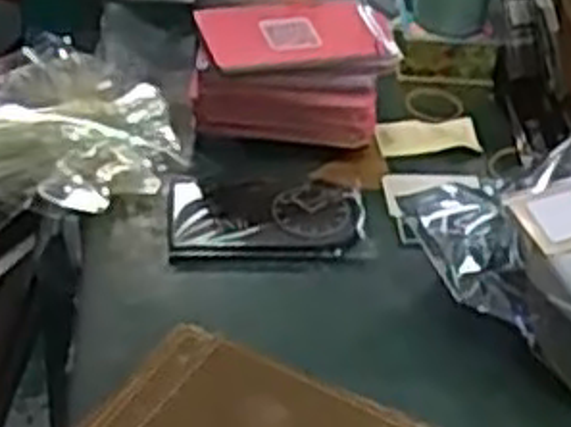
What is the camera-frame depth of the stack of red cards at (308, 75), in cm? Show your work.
Opposite edges: (194, 62), (397, 62)
Real size across the line of sight ≈ 10.4 cm
Size in the image = 397 - 194 = 203 px
Focal length ≈ 1140 px
Depth = focal length × real size / size in the image = 1140 × 10.4 / 203 = 58.4 cm
